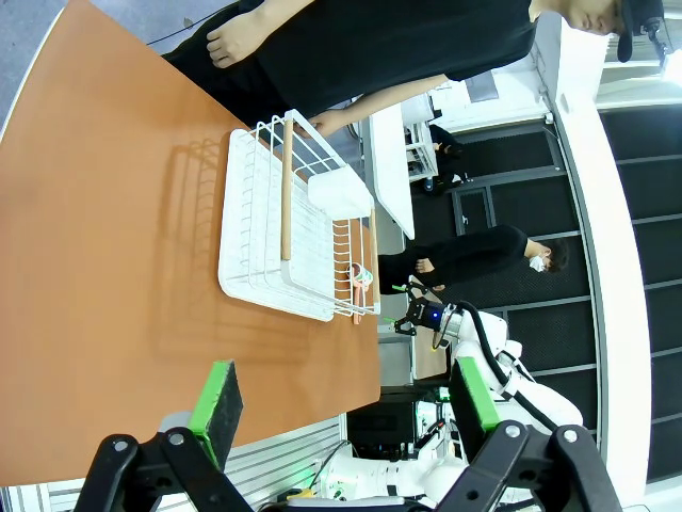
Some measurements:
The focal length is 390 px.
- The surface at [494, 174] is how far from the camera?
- 3.272 m from the camera.
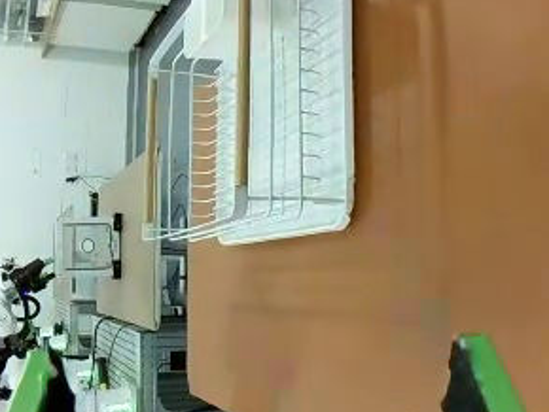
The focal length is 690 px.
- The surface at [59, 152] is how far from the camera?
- 5.862 m from the camera.
